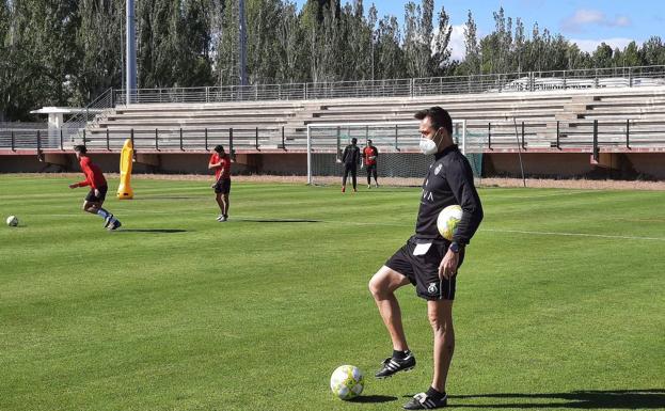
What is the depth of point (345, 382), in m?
7.215
